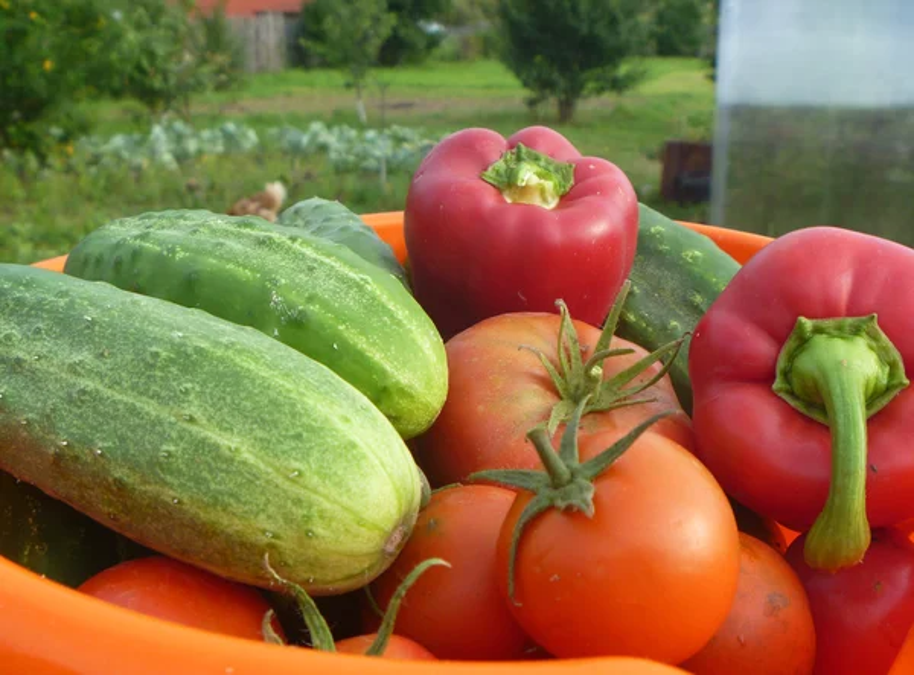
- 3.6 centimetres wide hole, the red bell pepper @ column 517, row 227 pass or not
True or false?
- false
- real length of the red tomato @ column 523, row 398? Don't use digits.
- eight centimetres
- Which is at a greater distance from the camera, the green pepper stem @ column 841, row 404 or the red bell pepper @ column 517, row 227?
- the red bell pepper
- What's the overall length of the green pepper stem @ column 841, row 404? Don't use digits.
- seven centimetres
